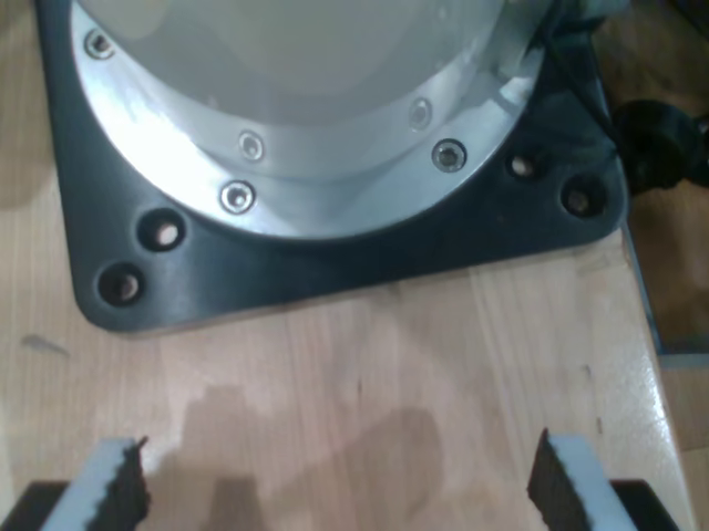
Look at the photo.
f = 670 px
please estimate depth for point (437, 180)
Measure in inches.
Maybe 6.5 inches.

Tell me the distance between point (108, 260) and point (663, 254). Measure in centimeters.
Somewhere around 84.1 centimeters.

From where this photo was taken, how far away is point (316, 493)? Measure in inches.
It's 6.8 inches away.

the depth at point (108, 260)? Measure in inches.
Estimated at 6.9 inches.

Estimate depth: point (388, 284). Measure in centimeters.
It's about 17.8 centimeters away.

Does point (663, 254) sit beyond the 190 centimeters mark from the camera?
No

